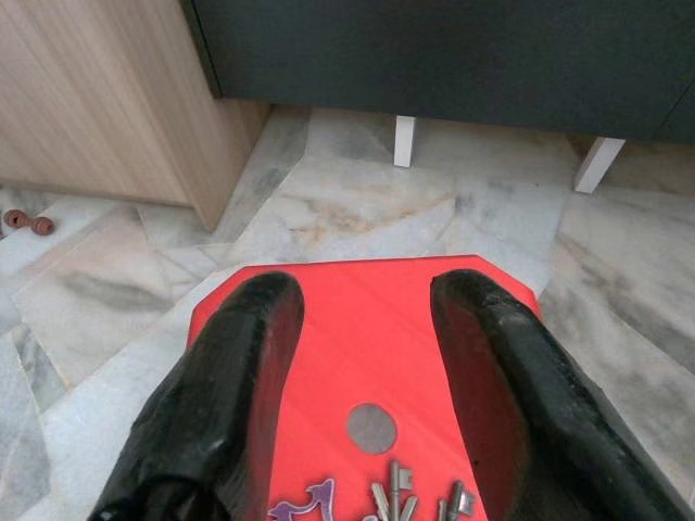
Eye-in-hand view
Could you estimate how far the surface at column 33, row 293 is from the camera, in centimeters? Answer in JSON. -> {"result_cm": 88.6}
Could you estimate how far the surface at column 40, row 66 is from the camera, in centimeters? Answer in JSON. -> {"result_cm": 64.9}
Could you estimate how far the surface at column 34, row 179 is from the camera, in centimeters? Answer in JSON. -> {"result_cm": 92.0}
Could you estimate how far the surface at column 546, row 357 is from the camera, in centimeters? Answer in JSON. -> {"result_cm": 6.3}
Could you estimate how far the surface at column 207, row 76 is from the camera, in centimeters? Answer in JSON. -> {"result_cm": 81.3}
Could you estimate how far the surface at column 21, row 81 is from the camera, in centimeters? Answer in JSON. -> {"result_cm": 68.6}
